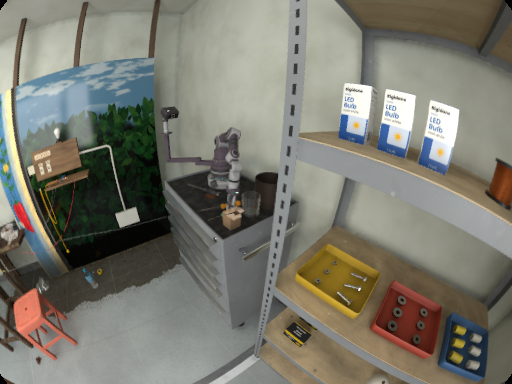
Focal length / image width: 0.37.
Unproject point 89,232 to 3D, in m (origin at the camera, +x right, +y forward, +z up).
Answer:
(-1.643, 1.327, -0.400)

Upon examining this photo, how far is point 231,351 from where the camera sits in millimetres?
971

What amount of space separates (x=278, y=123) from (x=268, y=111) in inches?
3.77

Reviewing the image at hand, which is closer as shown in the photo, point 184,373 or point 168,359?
point 184,373

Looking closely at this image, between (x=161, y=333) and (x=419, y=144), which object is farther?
(x=161, y=333)

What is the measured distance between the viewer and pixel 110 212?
145.3 centimetres

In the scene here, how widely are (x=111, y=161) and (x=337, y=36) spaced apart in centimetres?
183.5

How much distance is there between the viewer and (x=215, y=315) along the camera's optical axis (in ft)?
4.041

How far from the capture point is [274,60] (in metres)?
0.811

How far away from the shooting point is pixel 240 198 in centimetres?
95.9

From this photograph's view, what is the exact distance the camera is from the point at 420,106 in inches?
16.68

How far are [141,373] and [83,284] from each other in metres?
1.108

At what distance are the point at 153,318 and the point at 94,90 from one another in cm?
189.7

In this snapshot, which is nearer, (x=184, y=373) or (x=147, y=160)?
(x=184, y=373)

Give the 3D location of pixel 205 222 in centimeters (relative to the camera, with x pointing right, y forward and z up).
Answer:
(-21.0, 76.0, -12.7)

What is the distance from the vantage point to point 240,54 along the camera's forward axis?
3.156 feet

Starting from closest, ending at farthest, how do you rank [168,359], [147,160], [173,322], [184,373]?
[184,373], [168,359], [173,322], [147,160]

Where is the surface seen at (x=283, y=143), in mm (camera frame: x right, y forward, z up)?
(51, 344, 91)

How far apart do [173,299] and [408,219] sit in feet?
5.521

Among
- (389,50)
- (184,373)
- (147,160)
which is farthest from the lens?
(147,160)

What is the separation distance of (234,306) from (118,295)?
1.189 m

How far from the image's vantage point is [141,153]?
150.8cm

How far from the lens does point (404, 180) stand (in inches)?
7.92
